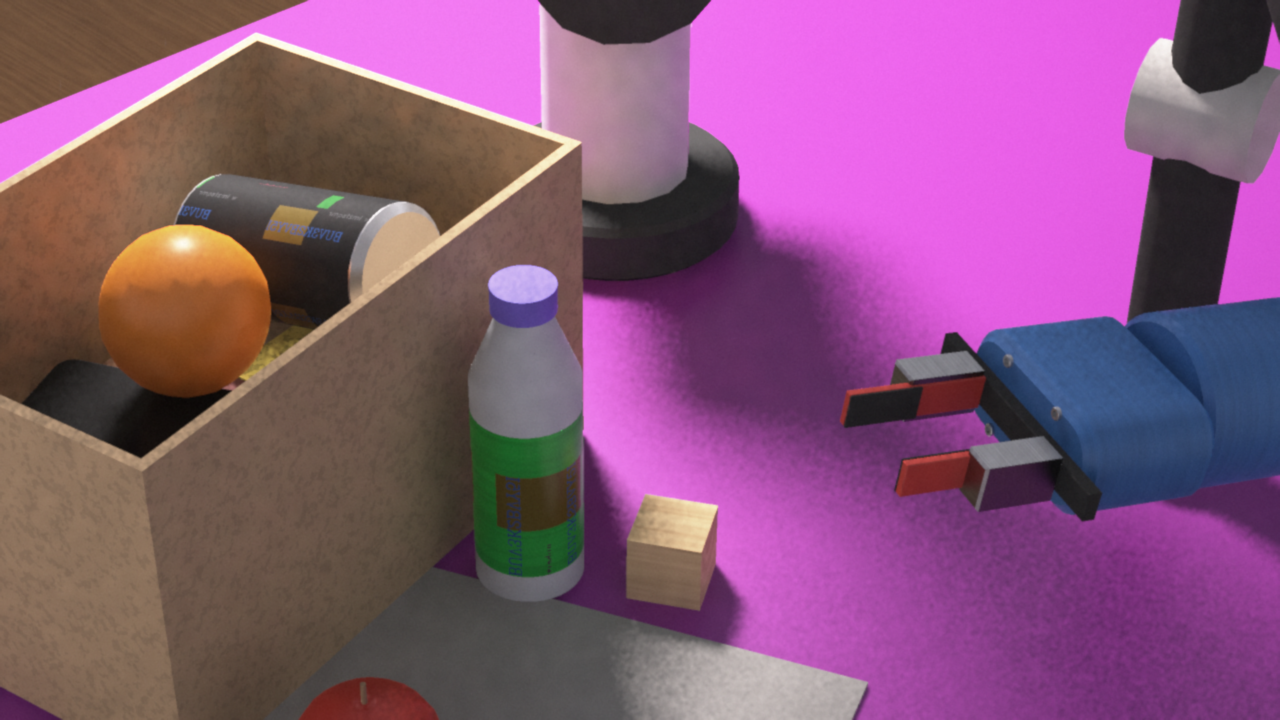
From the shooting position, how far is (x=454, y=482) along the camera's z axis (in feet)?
3.569

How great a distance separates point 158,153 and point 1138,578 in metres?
0.517

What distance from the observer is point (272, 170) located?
121.0 cm

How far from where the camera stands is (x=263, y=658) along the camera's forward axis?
0.996 meters

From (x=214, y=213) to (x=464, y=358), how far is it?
141 millimetres

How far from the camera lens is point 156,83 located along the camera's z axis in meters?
1.485

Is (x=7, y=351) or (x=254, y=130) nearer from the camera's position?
(x=7, y=351)

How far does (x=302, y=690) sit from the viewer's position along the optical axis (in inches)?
40.41

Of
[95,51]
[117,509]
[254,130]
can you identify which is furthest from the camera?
[95,51]

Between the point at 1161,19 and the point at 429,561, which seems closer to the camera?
the point at 429,561

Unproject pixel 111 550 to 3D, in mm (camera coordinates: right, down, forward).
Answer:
(-211, 76, 920)

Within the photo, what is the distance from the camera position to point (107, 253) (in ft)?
3.680

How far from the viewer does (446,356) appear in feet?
3.425

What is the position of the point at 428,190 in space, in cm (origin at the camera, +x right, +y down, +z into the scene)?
(-10.6, -8.5, 115.2)

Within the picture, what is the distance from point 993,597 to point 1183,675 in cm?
9.5

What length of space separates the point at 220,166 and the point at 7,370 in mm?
160

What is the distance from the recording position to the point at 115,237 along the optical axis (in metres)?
1.123
